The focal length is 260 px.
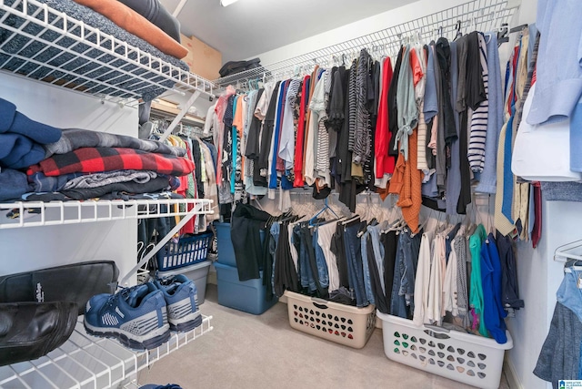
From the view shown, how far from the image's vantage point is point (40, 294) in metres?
0.76

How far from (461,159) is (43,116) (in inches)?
65.9

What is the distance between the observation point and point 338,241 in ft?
5.68

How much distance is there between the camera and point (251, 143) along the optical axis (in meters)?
1.95

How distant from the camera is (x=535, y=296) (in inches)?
45.2

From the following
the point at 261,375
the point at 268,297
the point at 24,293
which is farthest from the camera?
the point at 268,297

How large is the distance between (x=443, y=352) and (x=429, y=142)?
1146 millimetres

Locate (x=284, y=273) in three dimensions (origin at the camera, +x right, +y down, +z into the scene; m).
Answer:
(-0.05, 0.58, 1.93)

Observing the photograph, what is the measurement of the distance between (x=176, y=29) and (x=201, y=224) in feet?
5.39

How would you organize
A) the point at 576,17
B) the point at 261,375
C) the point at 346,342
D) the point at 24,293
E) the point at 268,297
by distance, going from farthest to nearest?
the point at 268,297 > the point at 346,342 > the point at 261,375 > the point at 24,293 > the point at 576,17

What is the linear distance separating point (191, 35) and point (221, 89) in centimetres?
54

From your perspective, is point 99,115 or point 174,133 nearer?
point 99,115

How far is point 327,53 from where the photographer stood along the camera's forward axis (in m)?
2.31

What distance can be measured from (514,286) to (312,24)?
7.61ft

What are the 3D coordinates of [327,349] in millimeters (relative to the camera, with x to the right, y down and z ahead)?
(238, 998, 1709)

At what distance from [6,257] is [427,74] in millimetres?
1823

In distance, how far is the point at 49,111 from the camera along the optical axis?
80 cm

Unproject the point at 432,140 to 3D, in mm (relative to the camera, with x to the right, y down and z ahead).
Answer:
(719, -273, 1346)

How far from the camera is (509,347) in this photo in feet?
4.29

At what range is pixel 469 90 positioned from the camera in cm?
128

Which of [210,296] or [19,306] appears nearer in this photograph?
[19,306]

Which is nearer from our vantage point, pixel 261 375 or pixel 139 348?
pixel 139 348

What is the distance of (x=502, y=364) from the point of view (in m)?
1.40
